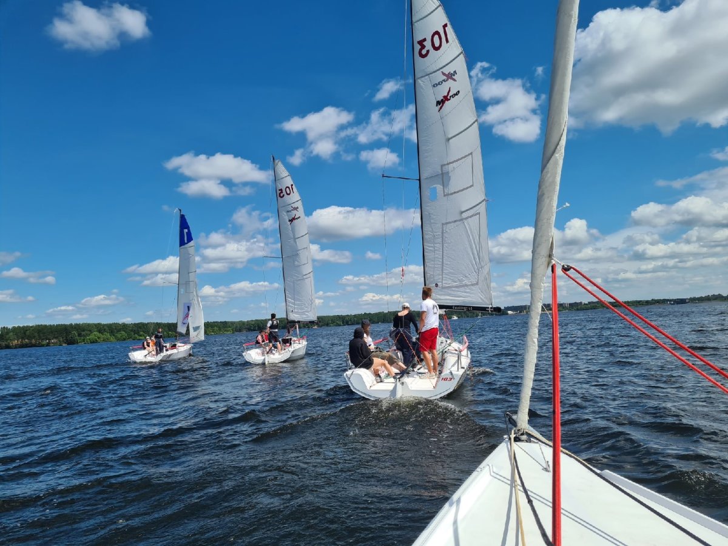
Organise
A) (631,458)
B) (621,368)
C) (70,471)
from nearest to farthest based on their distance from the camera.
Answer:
(631,458) → (70,471) → (621,368)

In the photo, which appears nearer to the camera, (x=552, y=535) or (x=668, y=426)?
(x=552, y=535)

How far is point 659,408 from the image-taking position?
9234mm

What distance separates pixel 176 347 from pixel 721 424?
105 ft

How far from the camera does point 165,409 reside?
13.0 m

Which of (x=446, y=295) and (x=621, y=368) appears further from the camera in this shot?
(x=621, y=368)

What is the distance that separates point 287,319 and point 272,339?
2411mm

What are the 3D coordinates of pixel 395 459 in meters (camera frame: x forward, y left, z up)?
(6.80, -0.52, -3.11)

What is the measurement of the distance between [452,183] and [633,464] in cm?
848

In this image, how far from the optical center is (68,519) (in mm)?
5672

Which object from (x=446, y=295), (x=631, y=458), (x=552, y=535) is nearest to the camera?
(x=552, y=535)

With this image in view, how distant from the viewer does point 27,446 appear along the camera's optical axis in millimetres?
9875

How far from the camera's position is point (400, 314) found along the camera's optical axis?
1238 cm

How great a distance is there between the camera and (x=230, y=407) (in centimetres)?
1238

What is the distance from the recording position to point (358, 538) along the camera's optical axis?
14.8ft

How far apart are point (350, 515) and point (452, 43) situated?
1234 centimetres

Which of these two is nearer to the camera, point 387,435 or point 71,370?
point 387,435

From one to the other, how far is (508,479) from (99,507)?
588 cm

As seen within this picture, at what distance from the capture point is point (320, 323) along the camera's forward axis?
3012 cm

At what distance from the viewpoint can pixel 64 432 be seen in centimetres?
1105

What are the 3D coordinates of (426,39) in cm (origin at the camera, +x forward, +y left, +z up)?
(1257, -192, 719)

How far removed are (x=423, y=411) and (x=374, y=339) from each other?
41.5 m

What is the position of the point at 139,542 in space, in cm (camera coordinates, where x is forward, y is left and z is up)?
(483, 265, -319)
